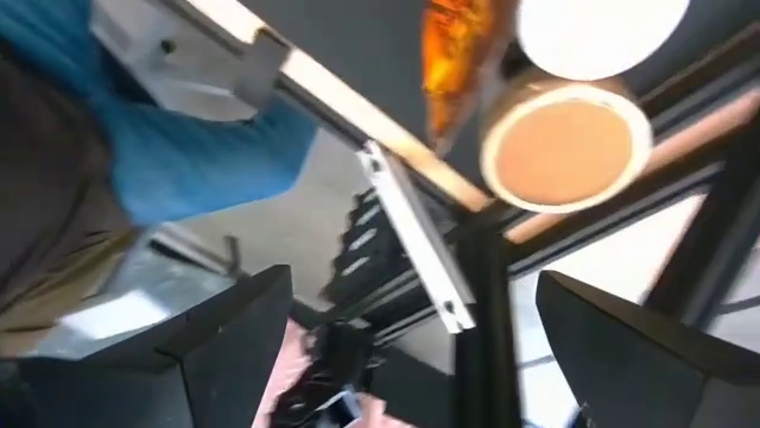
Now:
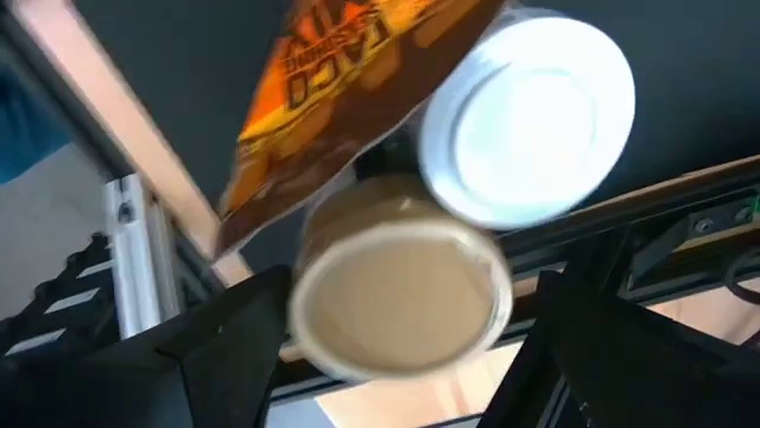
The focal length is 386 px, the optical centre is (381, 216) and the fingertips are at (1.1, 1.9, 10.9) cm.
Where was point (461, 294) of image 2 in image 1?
[597, 130]
